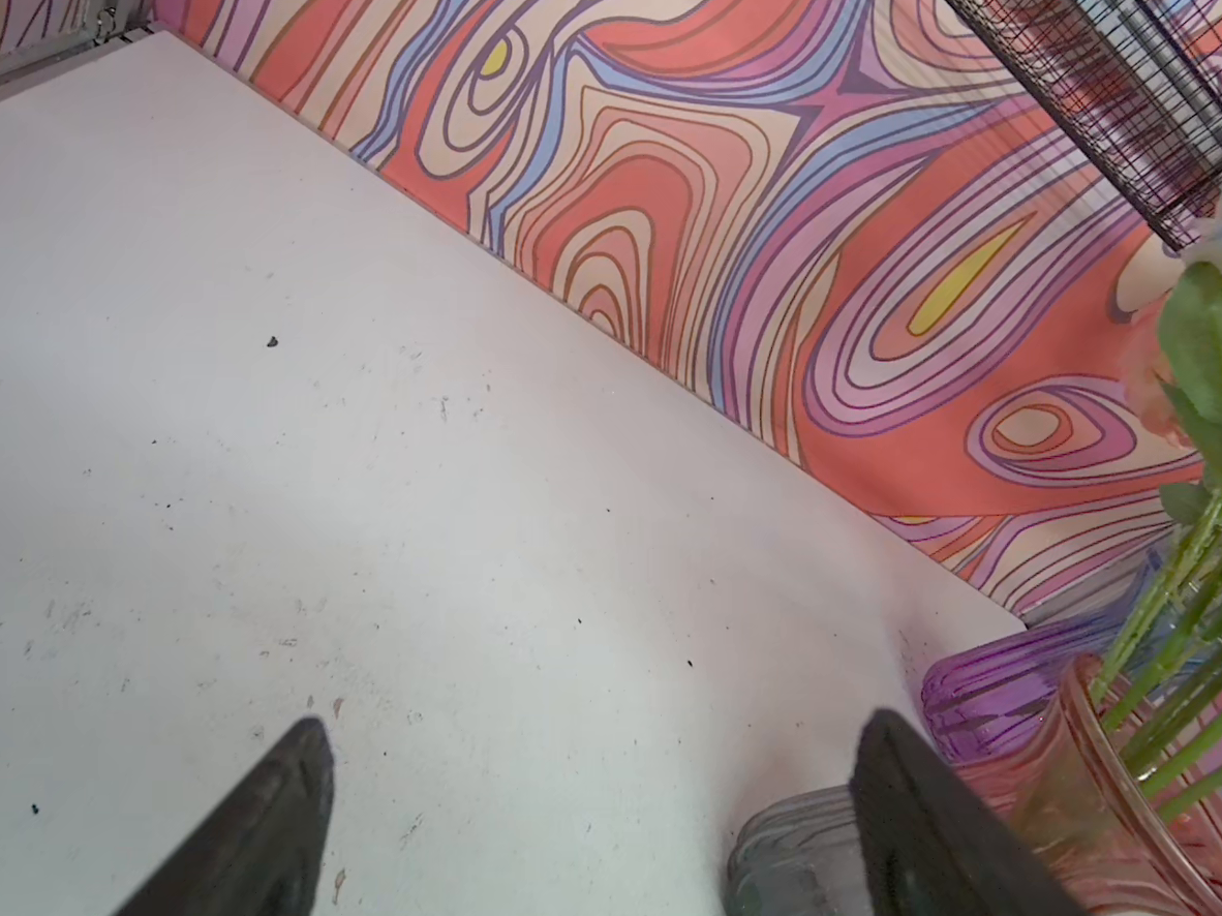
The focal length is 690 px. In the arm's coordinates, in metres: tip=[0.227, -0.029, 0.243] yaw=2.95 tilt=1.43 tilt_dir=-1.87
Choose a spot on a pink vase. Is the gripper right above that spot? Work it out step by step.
Pink vase: at (1185, 868)
Where the gripper would land: below the picture
Error right in the picture ~ 0.269 m
Error up in the picture ~ 0.044 m
Picture right, in the arm's axes = (cos(yaw), sin(yaw)) = (cos(2.95), sin(2.95)) = (-0.982, 0.190)
Picture up, in the arm's axes = (-sin(yaw), cos(yaw)) = (-0.190, -0.982)
Move = error right * picture right + error up * picture up = 0.269 * (-0.982, 0.190) + 0.044 * (-0.190, -0.982) = (-0.273, 0.008) m
Target = tip + move = (0.227, -0.029) + (-0.273, 0.008) = (-0.046, -0.021) m
Distance to move = sqrt((-0.273)**2 + 0.008**2) = 0.273 m
Lined up (within 0.02 m)? 0.273 >= 0.02, so no
